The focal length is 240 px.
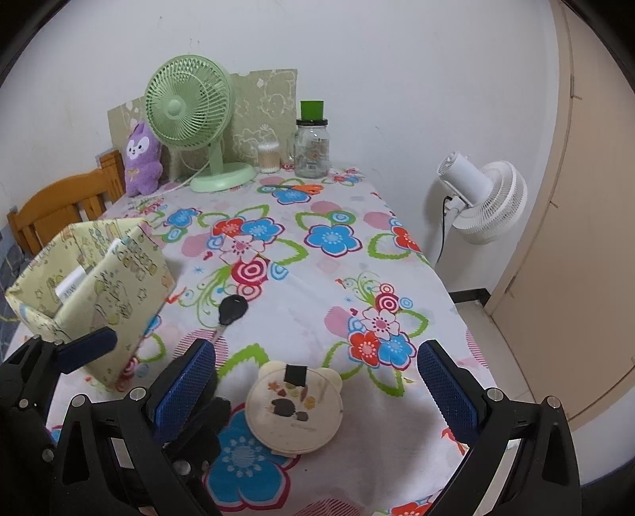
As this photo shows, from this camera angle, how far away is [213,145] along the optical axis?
48.4 centimetres

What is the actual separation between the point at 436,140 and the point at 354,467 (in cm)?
82.3

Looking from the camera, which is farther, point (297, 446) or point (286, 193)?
point (286, 193)

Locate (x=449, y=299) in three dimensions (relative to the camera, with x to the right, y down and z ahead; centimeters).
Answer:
(15.8, 3.3, 25.8)

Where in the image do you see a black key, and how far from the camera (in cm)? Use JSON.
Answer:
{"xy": [232, 310], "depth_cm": 24.1}

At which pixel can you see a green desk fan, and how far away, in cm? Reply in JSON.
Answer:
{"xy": [191, 115], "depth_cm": 35.1}

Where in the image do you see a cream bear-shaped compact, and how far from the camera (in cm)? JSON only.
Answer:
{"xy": [294, 409], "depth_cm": 16.1}

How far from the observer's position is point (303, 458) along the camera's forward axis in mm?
138

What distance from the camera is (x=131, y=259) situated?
0.612 feet

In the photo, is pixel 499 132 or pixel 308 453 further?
pixel 499 132

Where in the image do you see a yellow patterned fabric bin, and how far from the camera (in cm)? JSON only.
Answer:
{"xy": [115, 285], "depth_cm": 16.6}

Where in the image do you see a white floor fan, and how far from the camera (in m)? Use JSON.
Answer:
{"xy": [484, 198], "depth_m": 0.541}

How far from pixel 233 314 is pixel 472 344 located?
0.252 metres

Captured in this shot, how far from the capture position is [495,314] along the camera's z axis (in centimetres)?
106.8

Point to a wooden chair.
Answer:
[60,206]

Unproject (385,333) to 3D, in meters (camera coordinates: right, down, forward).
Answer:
(0.068, 0.059, 0.225)

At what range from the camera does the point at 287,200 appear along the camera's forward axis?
0.446 meters

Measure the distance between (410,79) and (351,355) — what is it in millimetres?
727

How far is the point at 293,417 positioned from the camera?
0.514 ft

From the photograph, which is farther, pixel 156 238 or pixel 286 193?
pixel 286 193

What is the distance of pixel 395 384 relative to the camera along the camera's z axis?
183 mm

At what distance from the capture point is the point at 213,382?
18.2cm

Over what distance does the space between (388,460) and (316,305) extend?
0.543 feet
